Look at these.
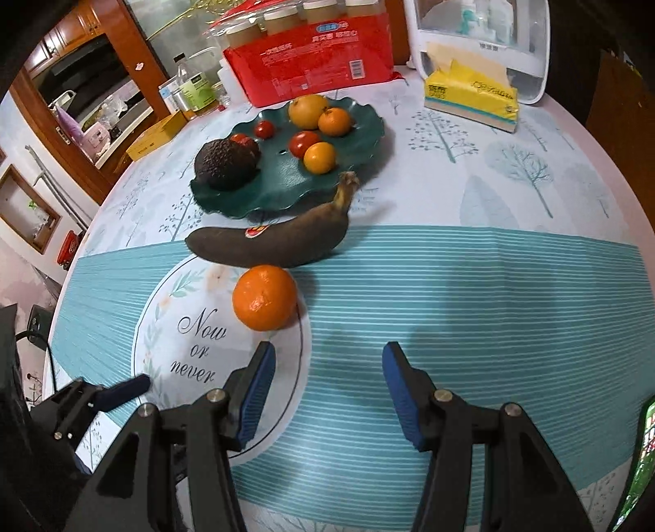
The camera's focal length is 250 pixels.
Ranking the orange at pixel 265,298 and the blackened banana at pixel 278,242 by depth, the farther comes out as the blackened banana.
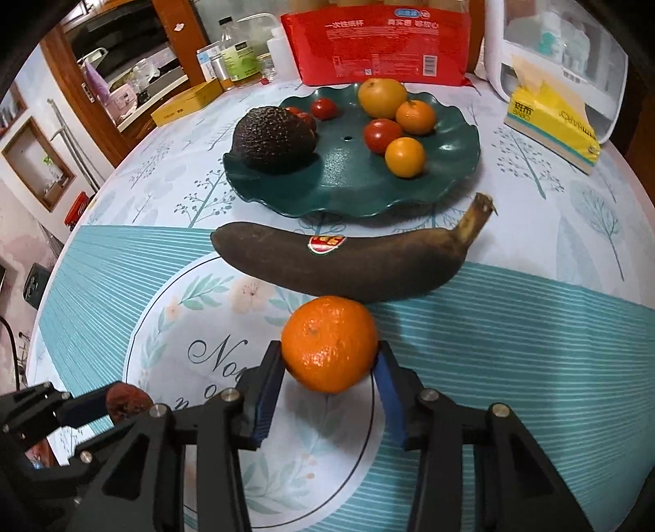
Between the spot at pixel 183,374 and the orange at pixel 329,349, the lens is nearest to the orange at pixel 329,349.
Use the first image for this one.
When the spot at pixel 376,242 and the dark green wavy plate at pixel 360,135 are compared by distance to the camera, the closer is the spot at pixel 376,242.
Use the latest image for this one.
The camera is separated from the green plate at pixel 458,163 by 0.157 metres.
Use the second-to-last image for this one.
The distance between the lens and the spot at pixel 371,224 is 0.201 metres.
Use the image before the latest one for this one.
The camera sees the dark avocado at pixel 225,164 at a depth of 0.226 metres.
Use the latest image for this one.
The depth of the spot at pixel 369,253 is 0.118 metres.
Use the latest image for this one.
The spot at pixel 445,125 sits 0.192 metres from the camera.
